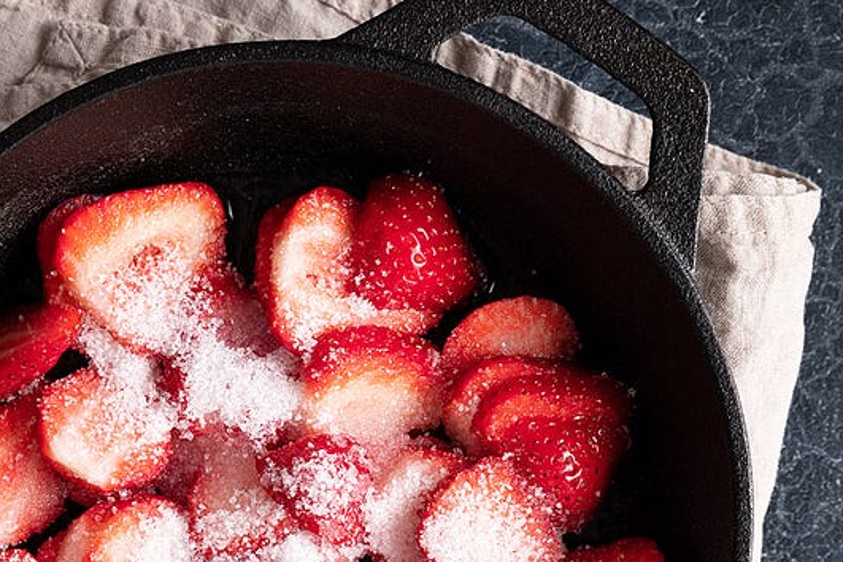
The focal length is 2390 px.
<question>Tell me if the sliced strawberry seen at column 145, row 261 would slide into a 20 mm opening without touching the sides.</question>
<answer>nope</answer>
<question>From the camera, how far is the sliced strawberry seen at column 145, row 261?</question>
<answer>23.4 in</answer>
